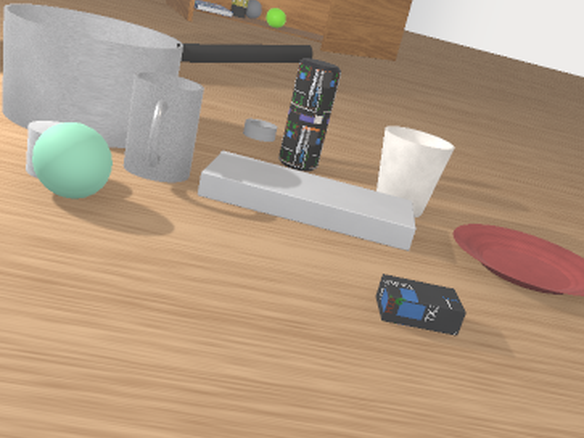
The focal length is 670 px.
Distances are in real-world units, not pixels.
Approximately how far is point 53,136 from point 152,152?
105mm

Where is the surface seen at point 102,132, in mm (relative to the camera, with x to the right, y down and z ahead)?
(-212, -95, 771)

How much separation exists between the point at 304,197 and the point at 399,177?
0.14 metres

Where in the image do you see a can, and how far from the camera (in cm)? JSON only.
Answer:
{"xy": [309, 113], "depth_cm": 84.7}

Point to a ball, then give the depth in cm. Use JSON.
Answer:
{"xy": [71, 160], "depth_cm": 57.7}

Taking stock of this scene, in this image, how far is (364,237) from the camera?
0.69 meters

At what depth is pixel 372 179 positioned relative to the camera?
92.0cm

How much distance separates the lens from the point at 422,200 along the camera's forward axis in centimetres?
79.2

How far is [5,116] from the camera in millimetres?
798

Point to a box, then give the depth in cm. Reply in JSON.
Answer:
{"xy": [420, 305], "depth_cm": 52.0}

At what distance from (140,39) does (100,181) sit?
14.66 inches

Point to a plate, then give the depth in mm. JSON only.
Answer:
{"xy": [531, 261], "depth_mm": 737}

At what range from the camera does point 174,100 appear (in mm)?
684

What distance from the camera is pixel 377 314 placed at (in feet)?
1.75

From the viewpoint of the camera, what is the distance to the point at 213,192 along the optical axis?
695 millimetres

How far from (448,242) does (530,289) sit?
0.374ft

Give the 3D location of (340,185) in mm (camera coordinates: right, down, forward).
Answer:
(55, -37, 758)

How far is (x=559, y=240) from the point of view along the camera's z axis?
0.85m
